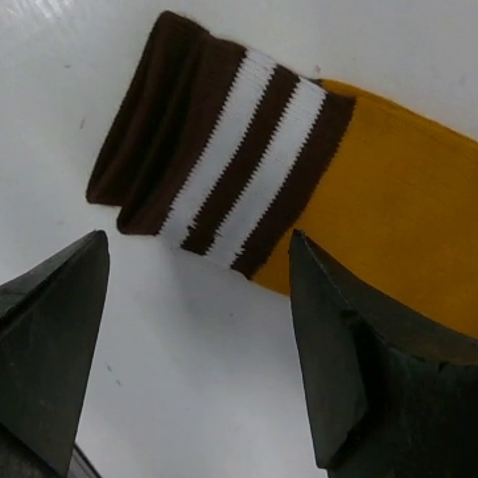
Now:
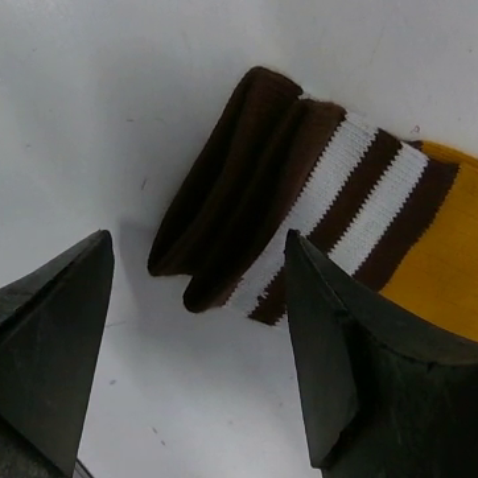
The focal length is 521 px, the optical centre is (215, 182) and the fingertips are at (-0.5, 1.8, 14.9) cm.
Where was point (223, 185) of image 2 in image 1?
[143, 117]
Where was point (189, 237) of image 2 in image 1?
[117, 165]
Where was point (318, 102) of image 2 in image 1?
[219, 39]
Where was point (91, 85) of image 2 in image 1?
[34, 35]
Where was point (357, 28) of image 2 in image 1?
out of view
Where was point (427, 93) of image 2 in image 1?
[320, 34]
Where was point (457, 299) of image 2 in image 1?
[370, 227]
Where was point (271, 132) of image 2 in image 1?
[182, 69]
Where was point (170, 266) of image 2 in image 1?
[103, 193]
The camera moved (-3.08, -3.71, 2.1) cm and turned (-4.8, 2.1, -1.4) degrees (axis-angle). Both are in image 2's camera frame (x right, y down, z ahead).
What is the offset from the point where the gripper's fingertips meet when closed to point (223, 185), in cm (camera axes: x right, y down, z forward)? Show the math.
Match in image 1: (143, 117)
Lens distortion: small
With the camera's turn undone = (143, 117) rotated by (4.8, -2.1, 1.4) degrees = (124, 70)
Shift in y = 70 − 185 = -115 px
Pixels from centre = 70 − 182 = -112 px
Depth = (focal length × move down − pixels from centre × move ahead) ÷ shift = (521 × (-3.71) − (-112) × 2.1) ÷ (-115) = (-1932.91 − (-235.2)) ÷ (-115) = -1697.71 ÷ (-115) = 14.8 cm
Right of the camera = (x − centre x) × depth ÷ focal length = (223 − 215) × 14.8 ÷ 521 = 0.2 cm
Down from the camera = (y − centre y) × depth ÷ focal length = (185 − 182) × 14.8 ÷ 521 = 0.1 cm
Offset = (right, down, depth) − fingertips = (0.2, 0.1, 14.8) − (-0.5, 1.8, 14.9) = (0.7, -1.7, -0.1) cm
Is that point where the fingertips would close? maybe
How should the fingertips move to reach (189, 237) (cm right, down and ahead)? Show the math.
Match in image 1: (117, 165)
Lens distortion: small
With the camera's turn undone = (117, 165) rotated by (4.8, -2.1, 1.4) degrees = (97, 118)
Shift in y = 118 − 237 = -119 px
Pixels from centre = 118 − 182 = -64 px
Depth = (focal length × move down − pixels from centre × move ahead) ÷ shift = (521 × (-3.71) − (-64) × 2.1) ÷ (-119) = (-1932.91 − (-134.4)) ÷ (-119) = -1798.51 ÷ (-119) = 15.1 cm
Right of the camera = (x − centre x) × depth ÷ focal length = (189 − 215) × 15.1 ÷ 521 = -0.8 cm
Down from the camera = (y − centre y) × depth ÷ focal length = (237 − 182) × 15.1 ÷ 521 = 1.6 cm
Offset = (right, down, depth) − fingertips = (-0.8, 1.6, 15.1) − (-0.5, 1.8, 14.9) = (-0.3, -0.2, 0.2) cm
Is that point where the fingertips would close? yes
